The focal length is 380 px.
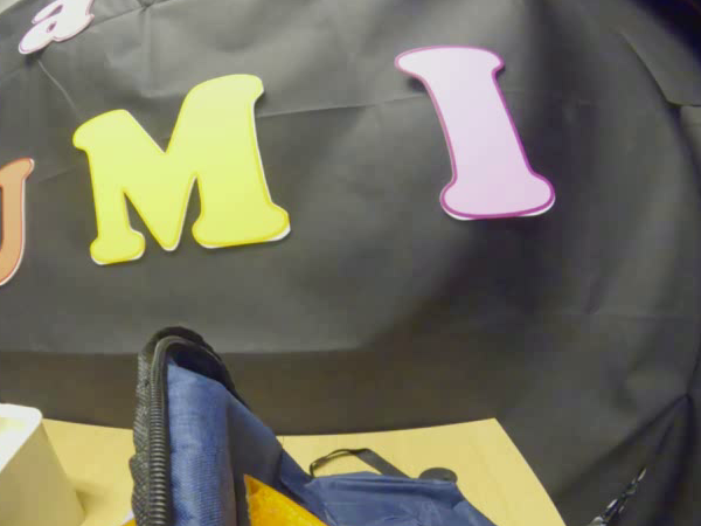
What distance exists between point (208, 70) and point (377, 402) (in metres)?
0.689

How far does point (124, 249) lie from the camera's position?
56.3 cm

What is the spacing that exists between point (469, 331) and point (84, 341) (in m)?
0.662

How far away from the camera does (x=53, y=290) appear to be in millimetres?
559

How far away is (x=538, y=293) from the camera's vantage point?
22.22 inches

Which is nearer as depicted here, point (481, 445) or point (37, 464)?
point (37, 464)

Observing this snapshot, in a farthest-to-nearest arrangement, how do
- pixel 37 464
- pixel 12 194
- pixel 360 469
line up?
pixel 12 194 > pixel 360 469 > pixel 37 464

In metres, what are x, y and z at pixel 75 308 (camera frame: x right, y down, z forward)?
(-0.488, 0.074, 0.558)

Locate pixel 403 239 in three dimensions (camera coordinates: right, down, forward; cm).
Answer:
(7.9, -4.1, 56.3)

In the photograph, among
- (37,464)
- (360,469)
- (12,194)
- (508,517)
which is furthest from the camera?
(12,194)

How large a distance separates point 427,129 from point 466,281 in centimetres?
25.9

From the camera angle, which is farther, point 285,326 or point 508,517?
point 285,326

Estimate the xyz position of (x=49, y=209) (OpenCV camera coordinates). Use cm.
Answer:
(-54.3, -14.9, 56.1)

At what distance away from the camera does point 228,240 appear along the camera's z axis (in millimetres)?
565

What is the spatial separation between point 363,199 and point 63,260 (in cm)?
53.9

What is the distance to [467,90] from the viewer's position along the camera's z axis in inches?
21.35

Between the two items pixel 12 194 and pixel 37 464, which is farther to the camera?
pixel 12 194

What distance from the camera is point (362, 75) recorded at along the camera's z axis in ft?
1.848

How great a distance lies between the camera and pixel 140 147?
563 millimetres

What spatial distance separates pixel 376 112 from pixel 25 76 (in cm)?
78.9

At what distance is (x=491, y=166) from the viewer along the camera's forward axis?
0.547m

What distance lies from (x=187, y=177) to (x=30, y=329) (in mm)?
472

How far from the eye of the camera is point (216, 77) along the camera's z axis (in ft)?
1.860
